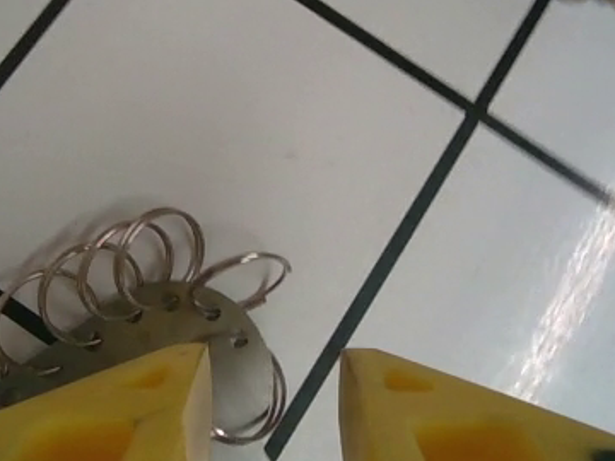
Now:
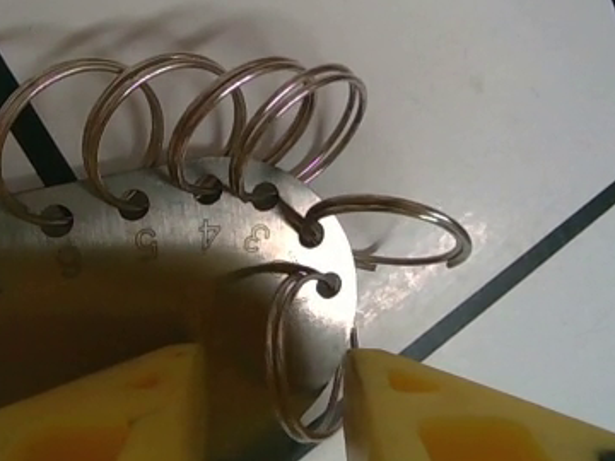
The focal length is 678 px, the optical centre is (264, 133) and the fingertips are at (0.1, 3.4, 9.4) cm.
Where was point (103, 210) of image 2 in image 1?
[73, 353]
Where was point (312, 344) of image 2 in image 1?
[236, 382]
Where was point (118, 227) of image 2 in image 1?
[85, 359]
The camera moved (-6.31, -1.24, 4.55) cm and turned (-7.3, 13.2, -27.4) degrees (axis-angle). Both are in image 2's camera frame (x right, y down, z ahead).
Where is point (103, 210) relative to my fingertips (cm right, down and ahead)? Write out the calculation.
In image 1: (73, 353)
Lens distortion: small
With the camera's turn undone = (73, 353) rotated by (7.3, -13.2, 27.4) degrees = (-168, 123)
Disparity in x = -168 - 103 = -271 px
Pixels from centre = -168 - 264 = -432 px
Depth = (focal length * move right - pixels from centre * move ahead) / disparity = (678 * (-6.31) - (-432) * 4.55) / (-271) = (-4278.18 - (-1965.6)) / (-271) = -2312.58 / (-271) = 8.5 cm
Right of the camera = (x - centre x) * depth / focal length = (103 - 264) * 8.5 / 678 = -2.0 cm
Down from the camera = (y - centre y) * depth / focal length = (210 - 133) * 8.5 / 678 = 1.0 cm
From the fingertips = (right, down, depth) - fingertips = (-2.0, 1.0, 8.5) - (0.1, 3.4, 9.4) = (-2.1, -2.4, -0.9) cm
Would the fingertips close on that exact spot? no
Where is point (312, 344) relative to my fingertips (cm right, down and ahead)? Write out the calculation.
In image 1: (236, 382)
Lens distortion: small
With the camera's turn undone = (236, 382) rotated by (7.3, -13.2, 27.4) degrees = (-11, 223)
Disparity in x = -11 - 312 = -323 px
Pixels from centre = -11 - 264 = -275 px
Depth = (focal length * move right - pixels from centre * move ahead) / disparity = (678 * (-6.31) - (-275) * 4.55) / (-323) = (-4278.18 - (-1251.25)) / (-323) = -3026.93 / (-323) = 9.4 cm
Right of the camera = (x - centre x) * depth / focal length = (312 - 264) * 9.4 / 678 = 0.7 cm
Down from the camera = (y - centre y) * depth / focal length = (344 - 133) * 9.4 / 678 = 2.9 cm
From the fingertips = (right, down, depth) - fingertips = (0.7, 2.9, 9.4) - (0.1, 3.4, 9.4) = (0.6, -0.5, 0.0) cm
Would the fingertips close on that exact spot? yes
